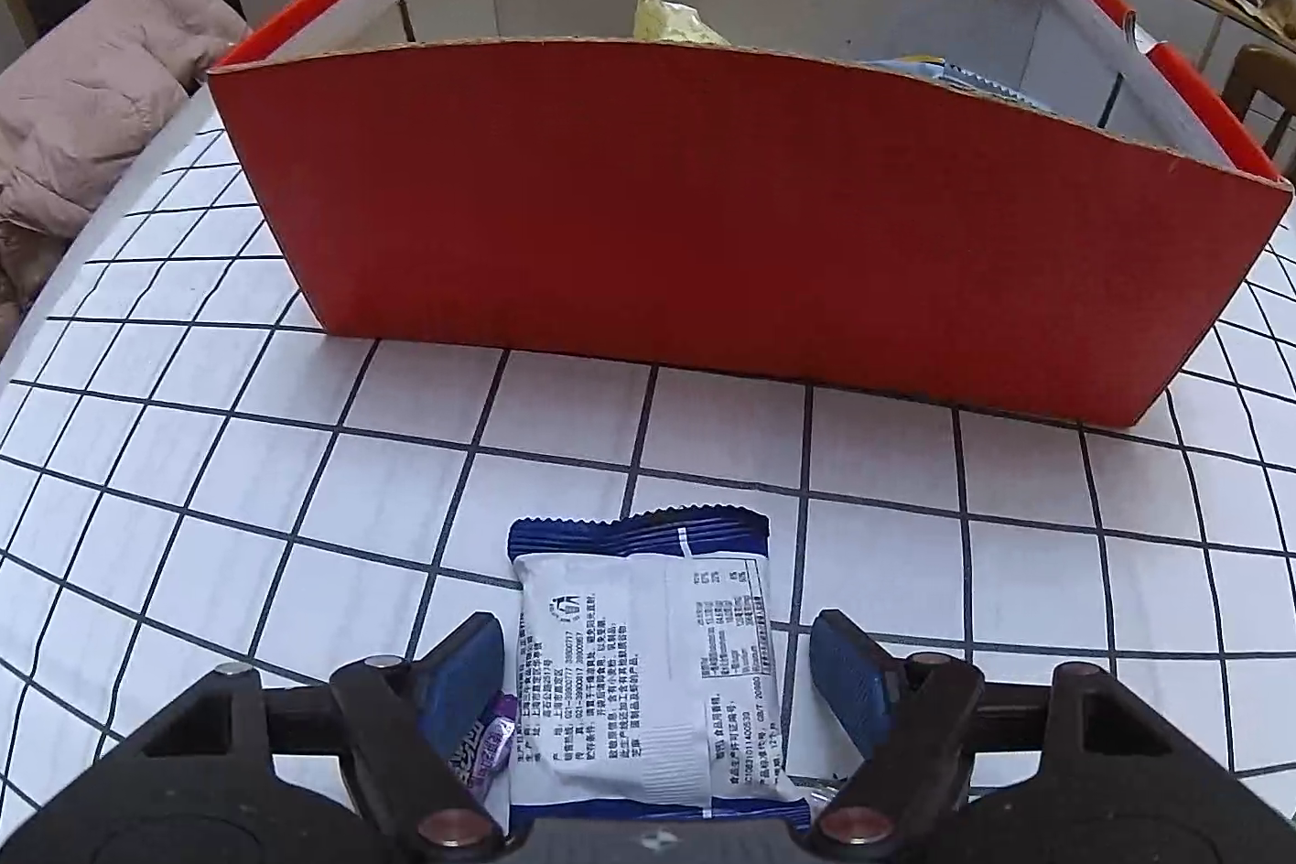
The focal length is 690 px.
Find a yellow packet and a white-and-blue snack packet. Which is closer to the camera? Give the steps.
Yellow packet: at (674, 22), depth: about 23.7 cm
White-and-blue snack packet: at (655, 676), depth: about 14.2 cm
Depths: 14.2 < 23.7
Answer: white-and-blue snack packet
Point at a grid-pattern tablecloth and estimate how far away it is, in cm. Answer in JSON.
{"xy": [207, 493], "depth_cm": 18.5}
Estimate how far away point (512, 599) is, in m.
0.17
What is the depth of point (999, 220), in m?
0.13
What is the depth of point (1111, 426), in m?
0.19
